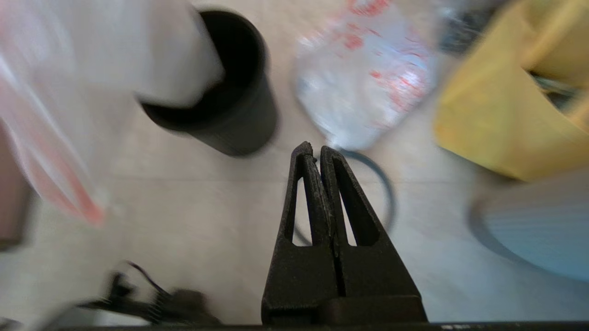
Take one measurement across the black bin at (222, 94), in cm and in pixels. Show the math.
Real size ~ 21.5 cm
Endpoints: (195, 137), (260, 35)
Size in the image = sqrt((260 - 195)**2 + (137 - 35)**2) = 121 px
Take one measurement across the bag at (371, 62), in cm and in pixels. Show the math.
Real size ~ 28.3 cm
Endpoints: (308, 113), (413, 30)
Size in the image = sqrt((413 - 308)**2 + (113 - 30)**2) = 134 px
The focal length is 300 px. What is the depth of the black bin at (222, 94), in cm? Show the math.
Distance from the camera = focal length * real size / size in the image = 300 * 21.5 / 121 = 53.3 cm
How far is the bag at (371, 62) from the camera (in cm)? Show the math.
Distance from the camera = focal length * real size / size in the image = 300 * 28.3 / 134 = 63.4 cm
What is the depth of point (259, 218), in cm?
72.2
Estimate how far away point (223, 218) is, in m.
0.73
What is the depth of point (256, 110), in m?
0.55
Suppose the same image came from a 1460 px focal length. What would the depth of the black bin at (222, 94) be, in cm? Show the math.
Distance from the camera = focal length * real size / size in the image = 1460 * 21.5 / 121 = 259.4 cm
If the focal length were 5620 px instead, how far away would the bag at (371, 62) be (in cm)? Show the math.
Distance from the camera = focal length * real size / size in the image = 5620 * 28.3 / 134 = 1186.9 cm
